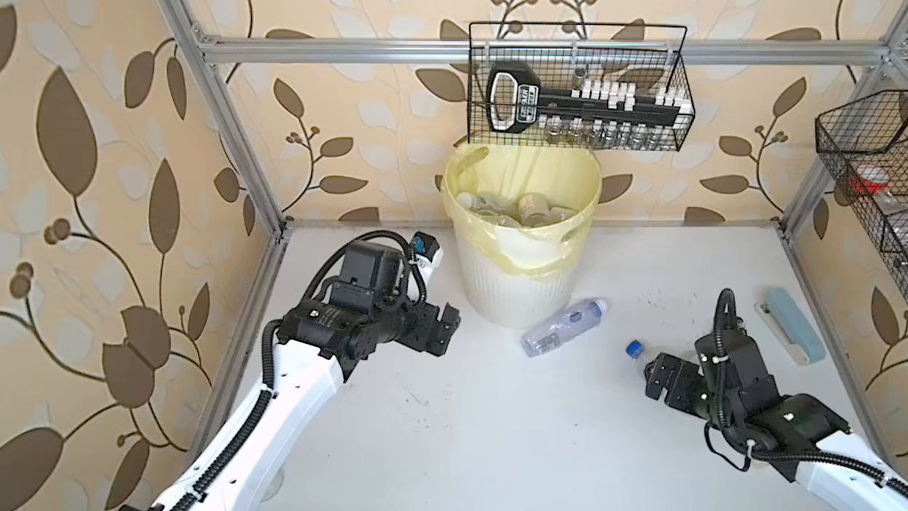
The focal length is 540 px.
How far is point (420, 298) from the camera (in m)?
0.669
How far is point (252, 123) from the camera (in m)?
1.065
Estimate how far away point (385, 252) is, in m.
0.601
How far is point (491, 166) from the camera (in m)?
1.011
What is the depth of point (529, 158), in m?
1.008
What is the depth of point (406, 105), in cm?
102.8
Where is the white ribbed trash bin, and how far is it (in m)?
(515, 279), 0.895 m
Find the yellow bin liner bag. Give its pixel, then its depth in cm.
(527, 210), 98.7 cm
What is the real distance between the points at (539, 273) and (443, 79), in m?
0.404
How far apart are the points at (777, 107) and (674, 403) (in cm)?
65.3
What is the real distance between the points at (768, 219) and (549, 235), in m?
0.705
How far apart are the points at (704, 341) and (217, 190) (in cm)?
91.5
